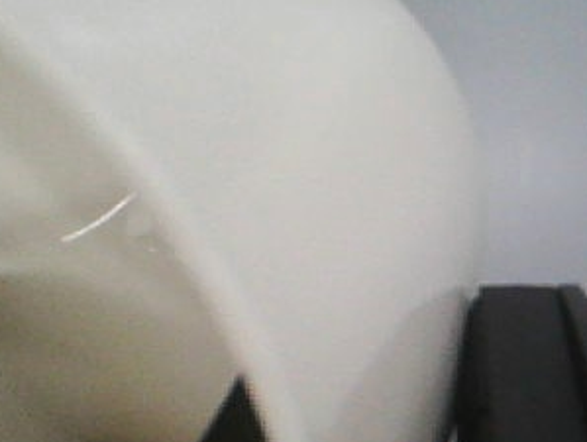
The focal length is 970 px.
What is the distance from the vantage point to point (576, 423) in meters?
0.093

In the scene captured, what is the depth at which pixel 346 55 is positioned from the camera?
0.107 metres

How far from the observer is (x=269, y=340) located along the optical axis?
8.0 centimetres

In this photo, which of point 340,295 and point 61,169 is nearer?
point 340,295

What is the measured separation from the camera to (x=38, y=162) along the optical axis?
6.66 inches

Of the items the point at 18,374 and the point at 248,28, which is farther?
the point at 18,374

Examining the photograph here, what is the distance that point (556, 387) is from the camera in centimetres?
9.8

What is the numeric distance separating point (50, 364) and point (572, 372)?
0.103m

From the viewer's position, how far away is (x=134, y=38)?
84 mm

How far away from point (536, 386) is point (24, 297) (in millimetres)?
103

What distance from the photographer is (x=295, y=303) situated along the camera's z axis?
8.4cm

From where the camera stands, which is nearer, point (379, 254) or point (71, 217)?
point (379, 254)

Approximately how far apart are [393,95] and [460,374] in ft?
0.106

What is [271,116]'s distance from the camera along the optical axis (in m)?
0.092

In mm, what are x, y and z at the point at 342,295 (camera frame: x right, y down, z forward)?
(5, 7, 90)

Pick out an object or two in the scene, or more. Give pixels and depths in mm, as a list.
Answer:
- white bin [95, 109]: 75 mm

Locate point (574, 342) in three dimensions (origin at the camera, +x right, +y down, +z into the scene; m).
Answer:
(0.030, 0.013, 0.103)

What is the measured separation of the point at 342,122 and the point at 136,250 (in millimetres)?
76
